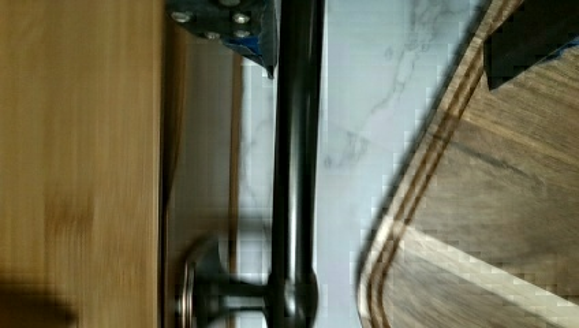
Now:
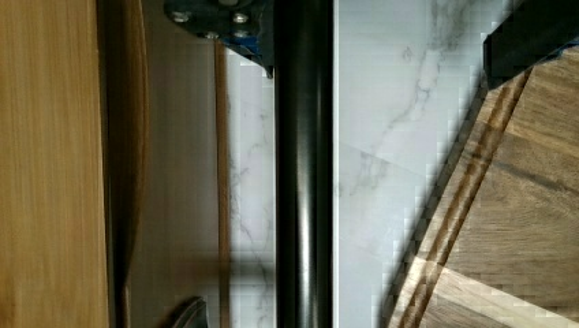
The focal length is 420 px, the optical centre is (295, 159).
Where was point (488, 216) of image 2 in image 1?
[444, 186]
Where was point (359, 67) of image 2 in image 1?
[349, 63]
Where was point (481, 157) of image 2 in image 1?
[440, 138]
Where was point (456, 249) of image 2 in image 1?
[418, 212]
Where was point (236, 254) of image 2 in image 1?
[243, 211]
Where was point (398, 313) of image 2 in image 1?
[370, 263]
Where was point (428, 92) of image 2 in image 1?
[403, 84]
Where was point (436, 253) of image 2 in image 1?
[402, 214]
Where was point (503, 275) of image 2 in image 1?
[455, 234]
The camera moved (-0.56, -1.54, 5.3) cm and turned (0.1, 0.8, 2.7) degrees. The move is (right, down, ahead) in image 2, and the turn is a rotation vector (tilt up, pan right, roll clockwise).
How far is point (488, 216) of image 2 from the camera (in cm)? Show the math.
Match in image 1: (444, 186)
Lens distortion: small
Without the rotation = (444, 186) rotated by (-0.1, -0.8, -2.7) degrees = (439, 180)
Shift in x = 439 - 488 = -49 px
Pixels from centre = 439 - 295 = 144 px
Depth = (focal length * move right - pixels from centre * move ahead) / shift = (420 * (-0.56) - 144 * 5.3) / (-49) = (-235.2 - 763.2) / (-49) = -998.4 / (-49) = 20.4 cm
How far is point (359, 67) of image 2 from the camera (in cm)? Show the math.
Match in image 1: (349, 63)
Lens distortion: small
Without the rotation = (349, 63) rotated by (-0.1, -0.8, -2.7) degrees = (338, 62)
Shift in x = 338 - 359 = -21 px
Pixels from centre = 338 - 295 = 43 px
Depth = (focal length * move right - pixels from centre * move ahead) / shift = (420 * (-0.56) - 43 * 5.3) / (-21) = (-235.2 - 227.9) / (-21) = -463.1 / (-21) = 22.1 cm
